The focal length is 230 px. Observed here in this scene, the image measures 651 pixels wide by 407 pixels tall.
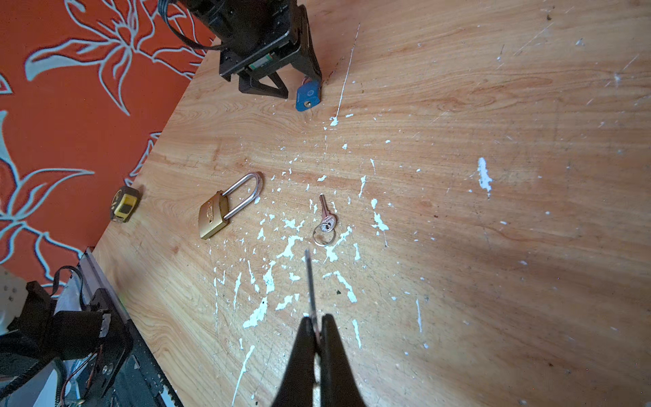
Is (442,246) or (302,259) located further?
(302,259)

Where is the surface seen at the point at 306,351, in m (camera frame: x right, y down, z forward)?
(-0.004, 0.046, 0.073)

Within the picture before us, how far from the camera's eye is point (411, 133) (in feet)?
0.76

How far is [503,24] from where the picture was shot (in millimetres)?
225

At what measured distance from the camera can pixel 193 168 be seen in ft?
1.46

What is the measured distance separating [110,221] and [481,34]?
785 millimetres

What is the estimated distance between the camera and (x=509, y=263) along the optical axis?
155mm

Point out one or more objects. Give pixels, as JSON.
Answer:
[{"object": "thin key", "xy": [310, 280]}]

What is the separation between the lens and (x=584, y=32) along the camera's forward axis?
18.5 centimetres

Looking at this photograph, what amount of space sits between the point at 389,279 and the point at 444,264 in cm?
4.4

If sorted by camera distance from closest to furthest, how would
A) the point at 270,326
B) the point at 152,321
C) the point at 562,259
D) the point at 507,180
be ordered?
the point at 562,259
the point at 507,180
the point at 270,326
the point at 152,321

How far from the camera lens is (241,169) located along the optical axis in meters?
0.36

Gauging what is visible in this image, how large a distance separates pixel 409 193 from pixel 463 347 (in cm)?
11.3

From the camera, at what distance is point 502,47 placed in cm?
21.6

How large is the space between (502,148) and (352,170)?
5.15 inches

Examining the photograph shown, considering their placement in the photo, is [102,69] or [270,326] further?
[102,69]

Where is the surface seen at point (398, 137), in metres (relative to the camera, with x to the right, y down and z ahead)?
(0.084, -0.058, 0.238)

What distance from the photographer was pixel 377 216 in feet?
0.71
